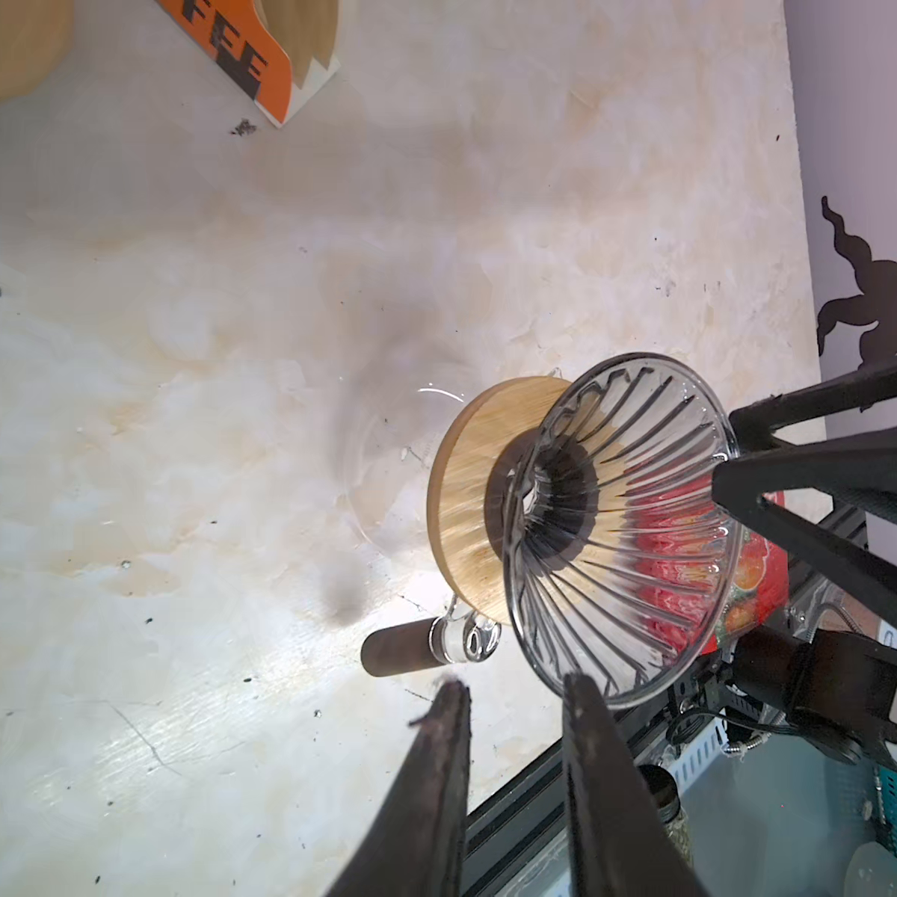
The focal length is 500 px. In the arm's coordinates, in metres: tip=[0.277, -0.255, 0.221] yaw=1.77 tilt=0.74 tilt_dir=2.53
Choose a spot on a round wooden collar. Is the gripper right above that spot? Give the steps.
Round wooden collar: at (486, 440)
Where the gripper would land: (289, 533)
Offset right in the image ≈ 0.050 m
Offset up in the image ≈ 0.048 m
Image right, in the arm's axes = (cos(yaw), sin(yaw)) = (cos(1.77), sin(1.77)) = (-0.198, 0.980)
Image up, in the arm's axes = (-sin(yaw), cos(yaw)) = (-0.980, -0.198)
Move = offset right × image right + offset up × image up = 0.050 × (-0.198, 0.980) + 0.048 × (-0.980, -0.198) = (-0.057, 0.039) m
New position = tip + move = (0.277, -0.255) + (-0.057, 0.039) = (0.220, -0.216) m
Length of the move = √((-0.057)² + 0.039²) = 0.069 m
Lined up (within 0.02 m)? 0.069 ≥ 0.02, so no
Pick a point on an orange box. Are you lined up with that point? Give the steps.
Orange box: at (267, 42)
Where the gripper would land: (289, 533)
Offset right in the image ≈ -0.019 m
Offset up in the image ≈ 0.213 m
Image right, in the arm's axes = (cos(yaw), sin(yaw)) = (cos(1.77), sin(1.77)) = (-0.198, 0.980)
Image up, in the arm's axes = (-sin(yaw), cos(yaw)) = (-0.980, -0.198)
Move = offset right × image right + offset up × image up = -0.019 × (-0.198, 0.980) + 0.213 × (-0.980, -0.198) = (-0.205, -0.061) m
New position = tip + move = (0.277, -0.255) + (-0.205, -0.061) = (0.072, -0.316) m
Length of the move = √((-0.205)² + (-0.061)²) = 0.214 m
Lined up (within 0.02 m)? 0.214 ≥ 0.02, so no
